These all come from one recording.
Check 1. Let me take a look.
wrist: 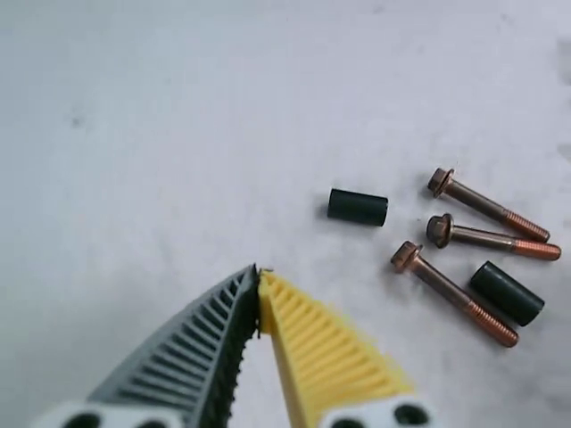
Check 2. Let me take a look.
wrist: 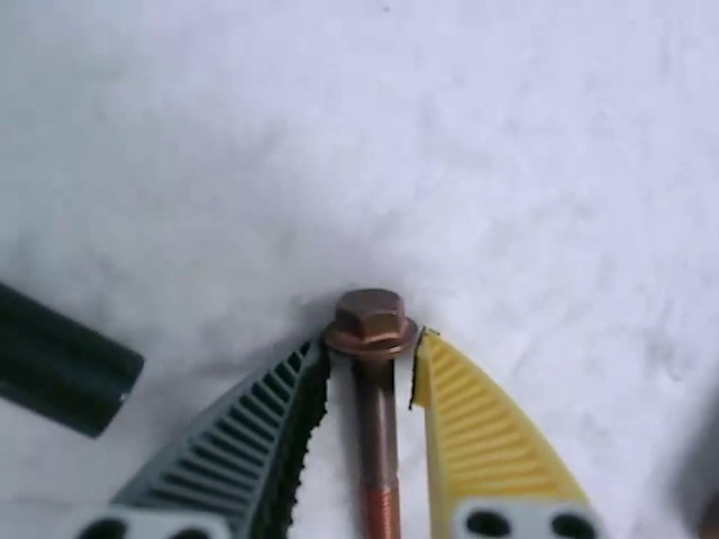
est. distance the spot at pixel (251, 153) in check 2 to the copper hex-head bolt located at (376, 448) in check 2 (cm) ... 7
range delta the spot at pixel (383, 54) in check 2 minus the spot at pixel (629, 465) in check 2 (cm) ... -4
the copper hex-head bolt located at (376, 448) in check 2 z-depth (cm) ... 12
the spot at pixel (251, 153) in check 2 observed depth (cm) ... 10
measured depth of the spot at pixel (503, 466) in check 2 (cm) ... 8
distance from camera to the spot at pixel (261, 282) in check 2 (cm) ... 11
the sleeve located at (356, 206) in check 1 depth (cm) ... 22
